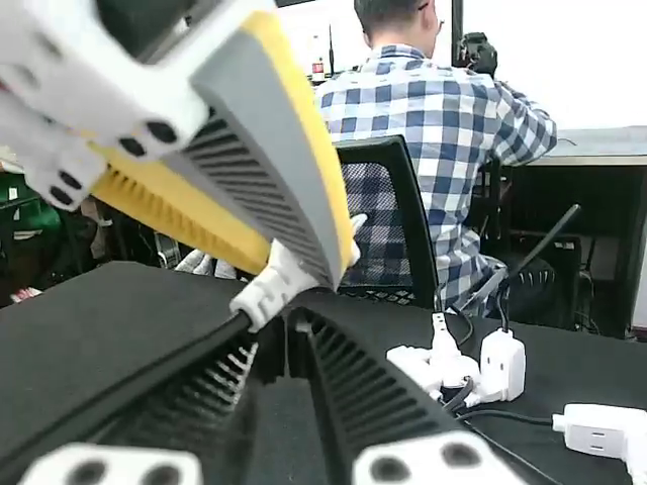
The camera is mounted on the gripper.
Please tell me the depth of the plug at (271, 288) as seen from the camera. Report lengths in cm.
11.8
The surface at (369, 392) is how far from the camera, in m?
0.096
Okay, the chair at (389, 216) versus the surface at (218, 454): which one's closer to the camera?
surface at (218, 454)
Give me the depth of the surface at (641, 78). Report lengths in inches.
48.2
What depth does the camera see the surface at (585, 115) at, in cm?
131.3
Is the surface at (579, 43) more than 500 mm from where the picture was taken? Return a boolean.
True
